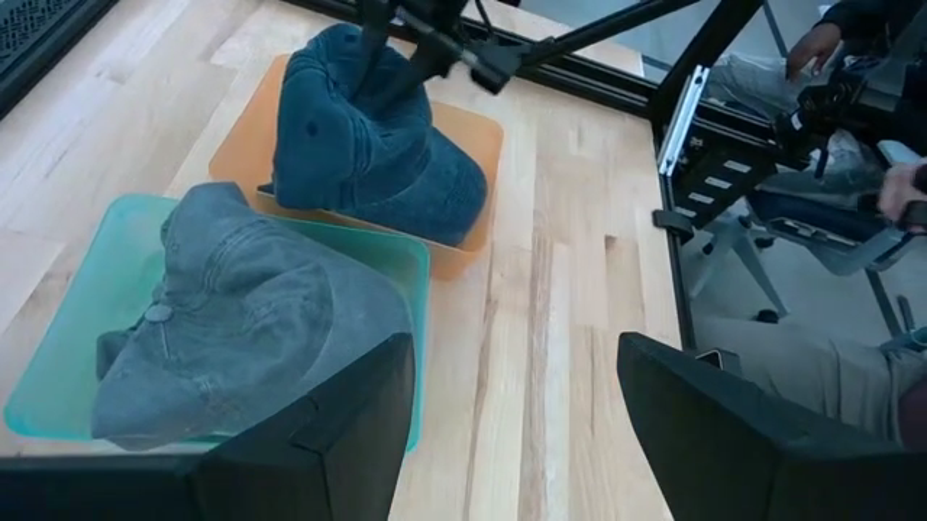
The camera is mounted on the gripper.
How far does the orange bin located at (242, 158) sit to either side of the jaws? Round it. Left: 23 cm.
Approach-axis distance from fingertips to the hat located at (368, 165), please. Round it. 31 cm.
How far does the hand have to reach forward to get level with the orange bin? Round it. 36 cm.
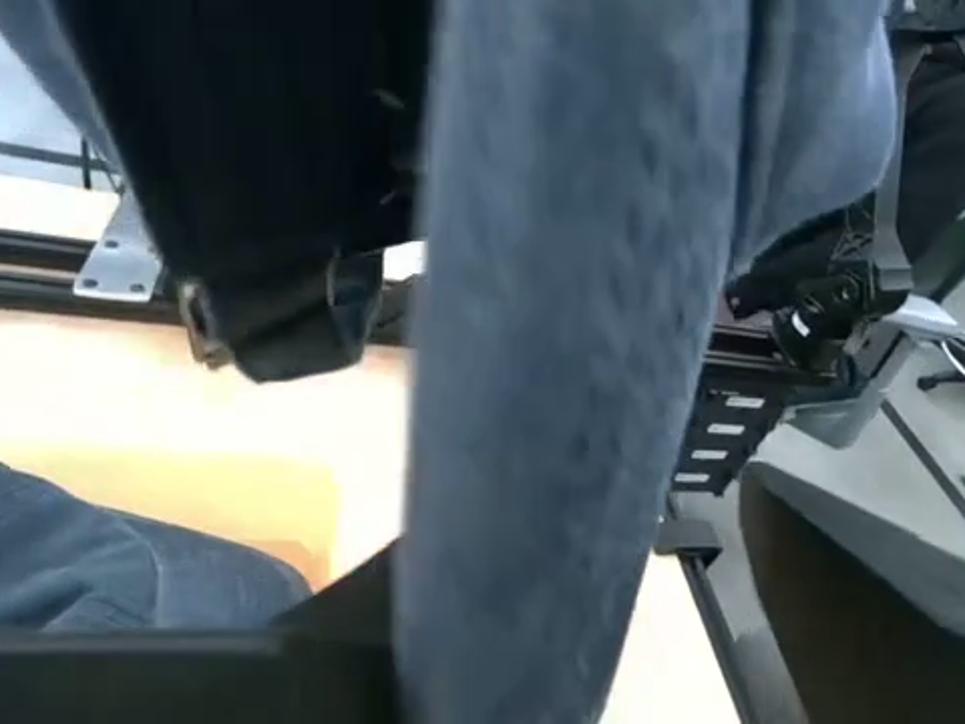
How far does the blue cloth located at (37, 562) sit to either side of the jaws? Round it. Left: 24 cm.
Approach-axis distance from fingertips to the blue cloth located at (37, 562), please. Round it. 14 cm.
